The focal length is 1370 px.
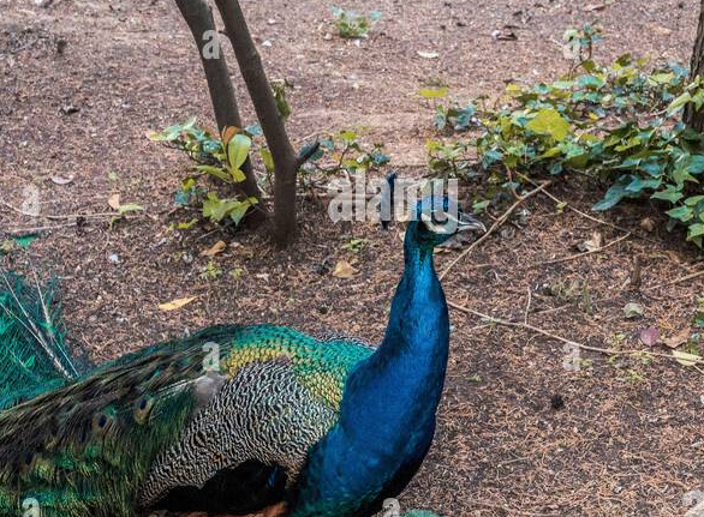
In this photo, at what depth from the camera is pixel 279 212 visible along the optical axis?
5.06 m

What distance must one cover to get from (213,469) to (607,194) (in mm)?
2205

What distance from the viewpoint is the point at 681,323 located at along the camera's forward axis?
4629 millimetres

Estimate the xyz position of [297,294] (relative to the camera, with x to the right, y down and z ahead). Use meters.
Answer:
(-0.20, 0.13, 4.93)

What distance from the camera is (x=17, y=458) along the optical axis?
12.2 ft

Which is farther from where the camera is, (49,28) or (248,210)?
(49,28)

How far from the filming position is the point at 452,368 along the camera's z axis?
4566mm

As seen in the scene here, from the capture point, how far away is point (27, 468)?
12.1 feet

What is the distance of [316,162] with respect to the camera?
5530 millimetres

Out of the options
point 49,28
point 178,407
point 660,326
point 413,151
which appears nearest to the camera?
point 178,407

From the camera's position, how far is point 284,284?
16.4ft

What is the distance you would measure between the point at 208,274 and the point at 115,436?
1.50 m

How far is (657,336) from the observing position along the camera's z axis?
4581mm

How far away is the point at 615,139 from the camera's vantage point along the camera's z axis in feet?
17.0

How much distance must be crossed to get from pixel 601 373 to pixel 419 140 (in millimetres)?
1760

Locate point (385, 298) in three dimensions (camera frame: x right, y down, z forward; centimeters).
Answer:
(12, 14, 488)

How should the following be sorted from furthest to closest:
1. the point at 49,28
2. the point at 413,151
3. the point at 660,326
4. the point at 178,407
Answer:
1. the point at 49,28
2. the point at 413,151
3. the point at 660,326
4. the point at 178,407

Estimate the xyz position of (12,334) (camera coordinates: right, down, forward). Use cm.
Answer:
(-110, 25, 446)

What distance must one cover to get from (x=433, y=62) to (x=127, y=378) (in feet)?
12.8

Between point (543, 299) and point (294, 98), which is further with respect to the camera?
point (294, 98)

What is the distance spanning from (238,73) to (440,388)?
4.10 meters

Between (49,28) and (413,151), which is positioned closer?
(413,151)

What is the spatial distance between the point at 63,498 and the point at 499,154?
2.37 m
